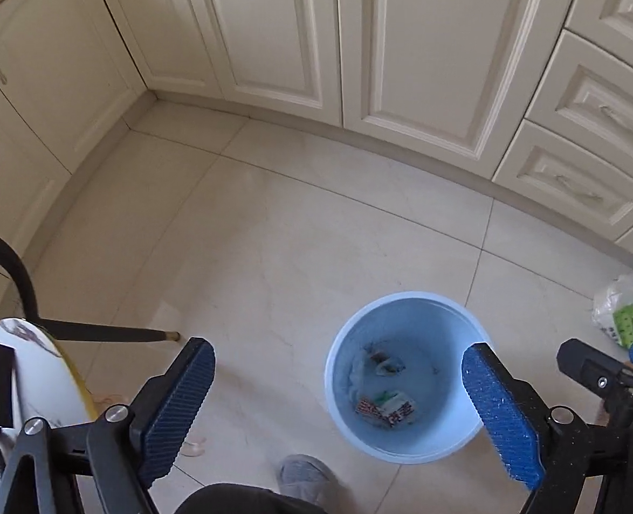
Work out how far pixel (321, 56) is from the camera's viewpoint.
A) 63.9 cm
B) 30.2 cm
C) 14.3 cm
A)
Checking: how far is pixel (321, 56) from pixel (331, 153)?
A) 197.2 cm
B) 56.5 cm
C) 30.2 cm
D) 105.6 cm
C)
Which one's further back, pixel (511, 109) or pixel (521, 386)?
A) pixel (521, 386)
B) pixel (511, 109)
B)
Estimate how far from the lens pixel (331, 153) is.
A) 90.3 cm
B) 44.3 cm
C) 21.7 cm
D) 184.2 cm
A)
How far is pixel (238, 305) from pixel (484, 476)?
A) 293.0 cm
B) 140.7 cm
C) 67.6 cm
C)
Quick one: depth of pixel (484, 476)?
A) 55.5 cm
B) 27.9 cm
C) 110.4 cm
A)
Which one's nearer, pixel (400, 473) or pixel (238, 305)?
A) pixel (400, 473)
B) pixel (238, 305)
A)
